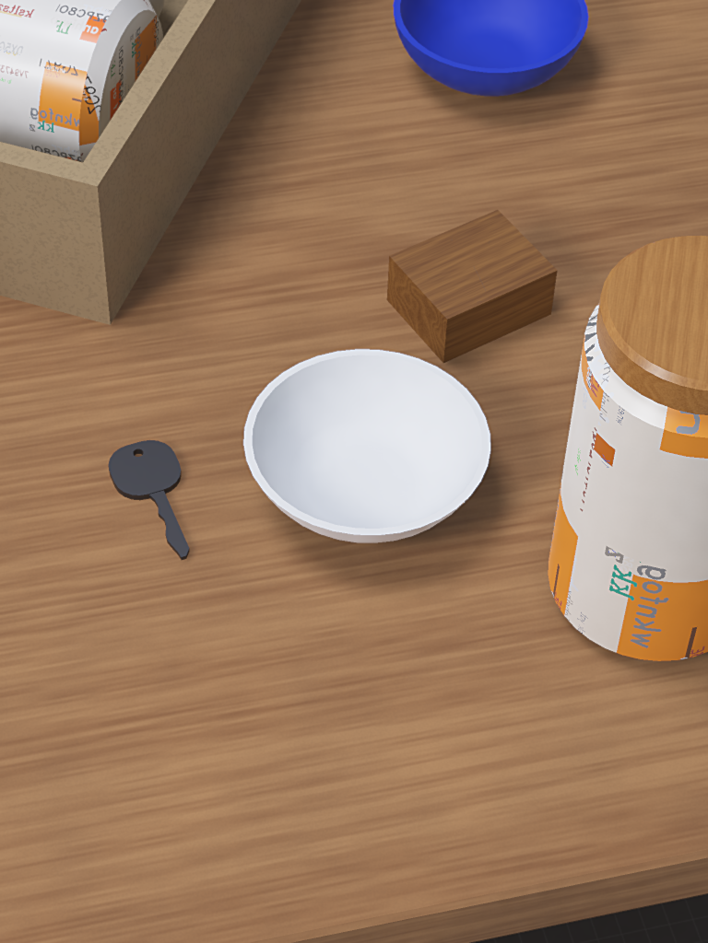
What's the camera's distance to the key at column 150, row 483 in centimeters?
77.8 cm.
If I drew a straight line from the block at column 470, row 285 to the bowl at column 490, row 40, how long would it be in centimeters?
18.6 cm.
Guess how far the block at column 470, row 285 is from the lens. I need it in centimeters.
81.9 cm.
